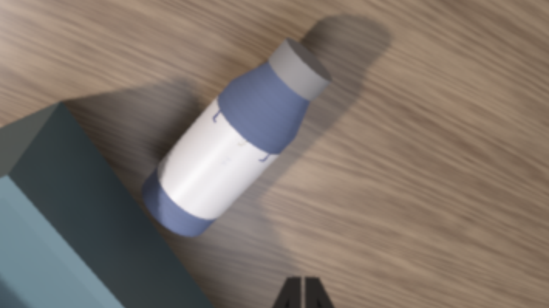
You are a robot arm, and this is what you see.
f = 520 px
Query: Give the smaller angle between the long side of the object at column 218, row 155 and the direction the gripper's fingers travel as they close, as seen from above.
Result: around 48°
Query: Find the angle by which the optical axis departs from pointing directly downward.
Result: around 30°
